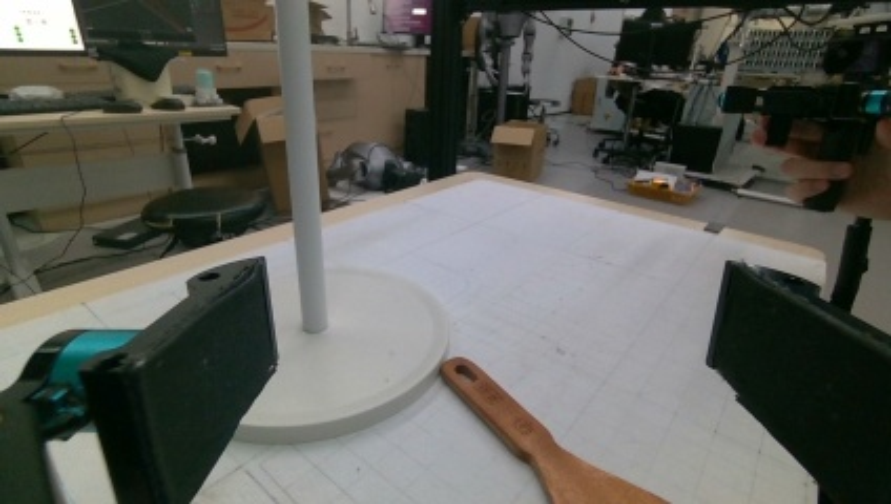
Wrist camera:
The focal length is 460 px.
Give me the depth of the handle near (524, 435). I need it in inches. Number only.
10
What is the distance between the camera and the wooden spatula, in inches? Number only.
9
What's the actual width across the handle near (524, 435), in inches? Number only.
1
